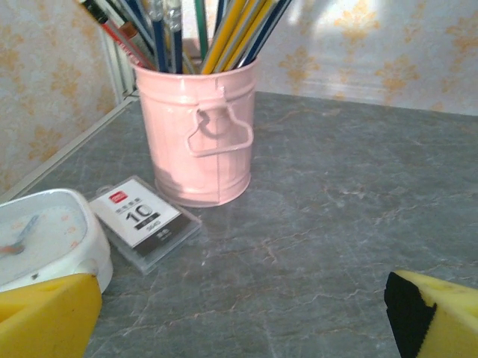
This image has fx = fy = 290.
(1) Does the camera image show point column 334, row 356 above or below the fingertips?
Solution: Below.
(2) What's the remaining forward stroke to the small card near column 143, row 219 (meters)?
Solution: ~0.120 meters.
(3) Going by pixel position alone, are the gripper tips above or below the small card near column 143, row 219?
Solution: Below.
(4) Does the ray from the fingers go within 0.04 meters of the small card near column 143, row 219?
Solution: No.
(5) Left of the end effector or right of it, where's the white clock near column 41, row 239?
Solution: Left.
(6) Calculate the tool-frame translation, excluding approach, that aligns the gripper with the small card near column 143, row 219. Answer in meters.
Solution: 0.074 meters to the left; 0.054 meters down.
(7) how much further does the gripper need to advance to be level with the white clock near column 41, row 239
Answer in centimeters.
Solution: ~7.5 centimeters.
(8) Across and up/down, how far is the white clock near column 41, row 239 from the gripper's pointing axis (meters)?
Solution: 0.122 meters to the left; 0.040 meters down.
